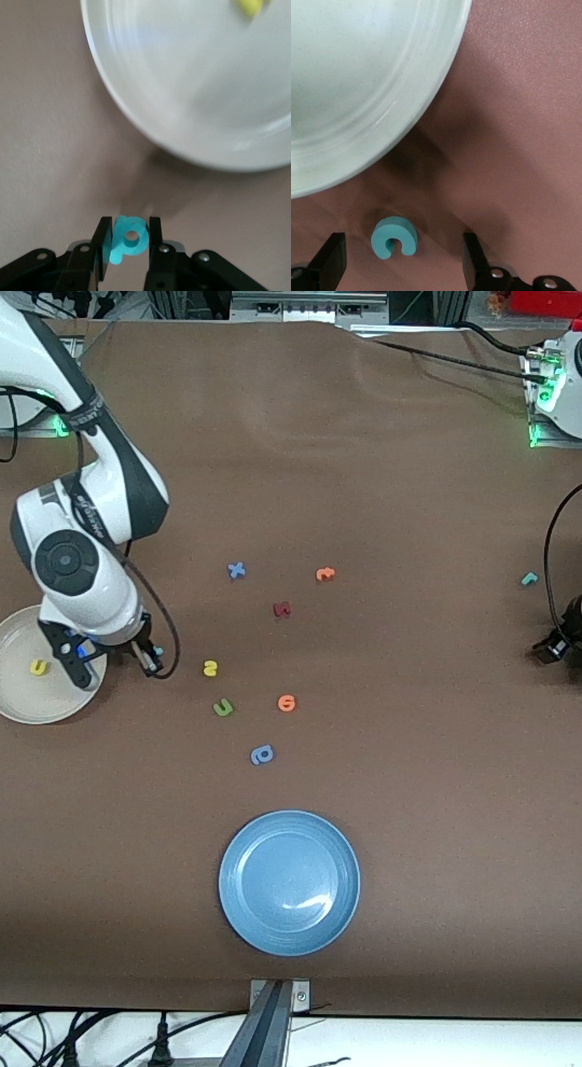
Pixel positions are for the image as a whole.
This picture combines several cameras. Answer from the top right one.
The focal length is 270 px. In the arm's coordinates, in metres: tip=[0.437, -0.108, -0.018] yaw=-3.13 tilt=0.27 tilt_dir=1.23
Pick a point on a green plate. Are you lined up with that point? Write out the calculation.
Green plate: at (425, 83)
Spot straight below the gripper: (403, 244)
Offset right in the image ≈ 0.017 m
Offset up in the image ≈ 0.100 m
Image right, in the arm's axes = (cos(yaw), sin(yaw)) = (cos(-3.13), sin(-3.13)) = (-1.000, -0.012)
Image up, in the arm's axes = (-sin(yaw), cos(yaw)) = (0.012, -1.000)
Move = offset right · image right + offset up · image up = 0.017 · (-1.000, -0.012) + 0.100 · (0.012, -1.000) = (-0.016, -0.100) m
Target = tip + move = (0.437, -0.108) + (-0.016, -0.100) = (0.421, -0.208) m
Distance to move = √((-0.016)² + (-0.100)²) = 0.101 m
Lined up (within 0.02 m)? 0.101 ≥ 0.02, so no
